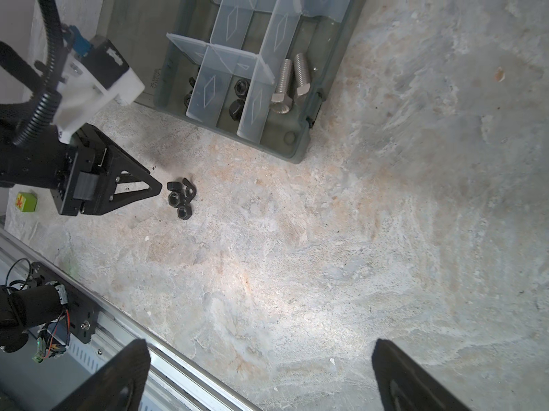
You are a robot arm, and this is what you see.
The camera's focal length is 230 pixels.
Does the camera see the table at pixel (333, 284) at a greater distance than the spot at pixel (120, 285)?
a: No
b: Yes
a
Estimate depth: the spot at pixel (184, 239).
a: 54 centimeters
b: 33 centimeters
b
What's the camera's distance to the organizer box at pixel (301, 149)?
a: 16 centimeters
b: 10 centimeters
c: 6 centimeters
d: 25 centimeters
d
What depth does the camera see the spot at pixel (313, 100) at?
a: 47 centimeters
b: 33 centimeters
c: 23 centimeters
c
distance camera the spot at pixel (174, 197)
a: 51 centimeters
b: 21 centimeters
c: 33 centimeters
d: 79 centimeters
c
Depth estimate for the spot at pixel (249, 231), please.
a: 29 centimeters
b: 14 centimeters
a
